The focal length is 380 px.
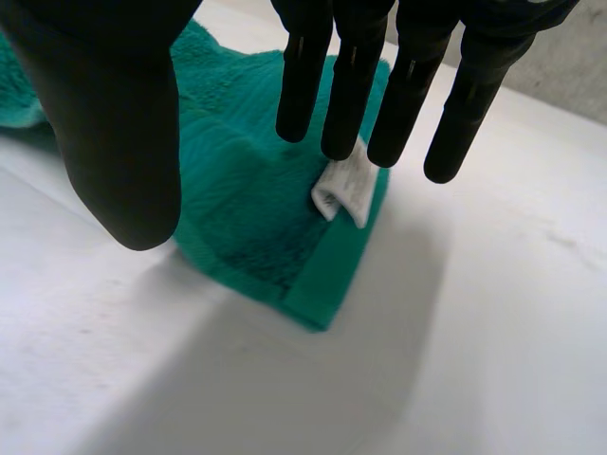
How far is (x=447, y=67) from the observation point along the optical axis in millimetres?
524

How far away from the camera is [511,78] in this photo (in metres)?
0.52

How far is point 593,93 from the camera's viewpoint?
487 mm

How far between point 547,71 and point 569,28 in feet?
0.17

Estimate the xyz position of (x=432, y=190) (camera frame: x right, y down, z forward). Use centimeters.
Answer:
(11.0, -2.9, 31.0)

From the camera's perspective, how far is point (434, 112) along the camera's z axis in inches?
16.09

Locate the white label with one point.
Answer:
[350, 190]

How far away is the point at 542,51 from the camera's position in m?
0.49

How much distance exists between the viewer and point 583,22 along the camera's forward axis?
1.491 feet

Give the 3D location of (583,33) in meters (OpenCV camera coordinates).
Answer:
(0.352, -0.237, 0.460)

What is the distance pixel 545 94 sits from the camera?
511mm

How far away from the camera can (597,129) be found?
0.47 meters
